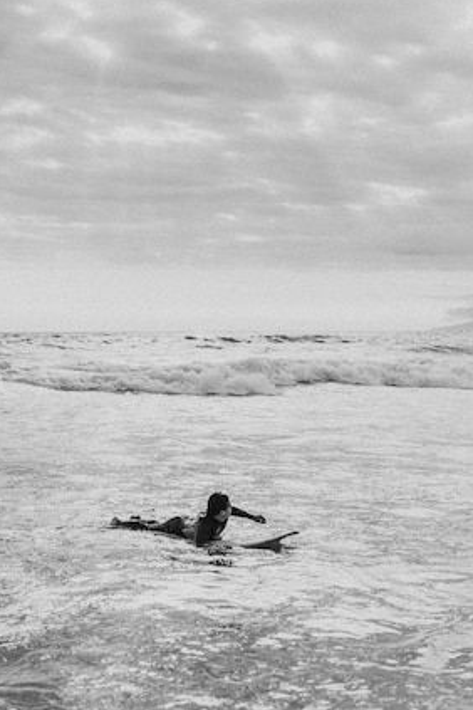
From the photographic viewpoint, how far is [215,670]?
6566 millimetres

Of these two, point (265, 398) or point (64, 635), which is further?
point (265, 398)

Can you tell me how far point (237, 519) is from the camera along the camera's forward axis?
12.9m

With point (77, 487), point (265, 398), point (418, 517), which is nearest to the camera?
point (418, 517)

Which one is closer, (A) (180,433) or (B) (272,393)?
(A) (180,433)

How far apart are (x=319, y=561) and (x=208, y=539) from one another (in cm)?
165

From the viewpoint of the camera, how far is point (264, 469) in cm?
1669

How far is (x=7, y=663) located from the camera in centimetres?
658

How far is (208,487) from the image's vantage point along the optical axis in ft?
48.6

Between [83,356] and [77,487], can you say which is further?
[83,356]

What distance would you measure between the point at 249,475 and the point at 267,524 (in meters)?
3.79

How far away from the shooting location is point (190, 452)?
18896mm

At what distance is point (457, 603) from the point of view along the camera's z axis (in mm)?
8415

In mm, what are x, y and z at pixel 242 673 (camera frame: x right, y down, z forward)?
(37, 2213, 6492)

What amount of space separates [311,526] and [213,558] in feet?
6.23

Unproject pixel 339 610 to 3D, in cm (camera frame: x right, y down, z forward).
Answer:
(90, 223, 820)

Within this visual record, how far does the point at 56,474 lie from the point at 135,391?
70.1 ft

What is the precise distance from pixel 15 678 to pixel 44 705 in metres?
0.55

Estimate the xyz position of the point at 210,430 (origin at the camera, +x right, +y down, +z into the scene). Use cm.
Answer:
(-66, 191, 2330)

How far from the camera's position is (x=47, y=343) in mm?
70261

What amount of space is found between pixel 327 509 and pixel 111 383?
26.0 meters

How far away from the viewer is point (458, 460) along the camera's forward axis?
1758 centimetres

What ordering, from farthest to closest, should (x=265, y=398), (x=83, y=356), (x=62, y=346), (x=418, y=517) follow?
(x=62, y=346) > (x=83, y=356) > (x=265, y=398) > (x=418, y=517)
